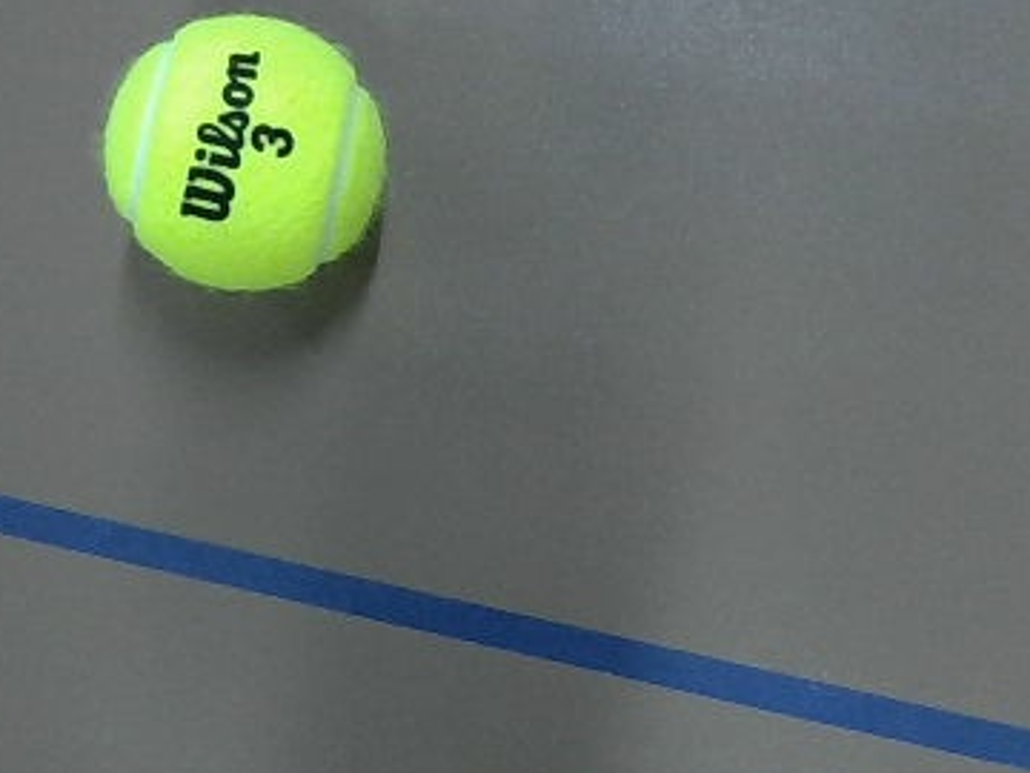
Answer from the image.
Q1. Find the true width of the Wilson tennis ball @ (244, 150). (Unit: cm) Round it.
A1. Approximately 6 centimetres

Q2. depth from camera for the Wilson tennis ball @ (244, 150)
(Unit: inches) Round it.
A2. Approximately 12 inches

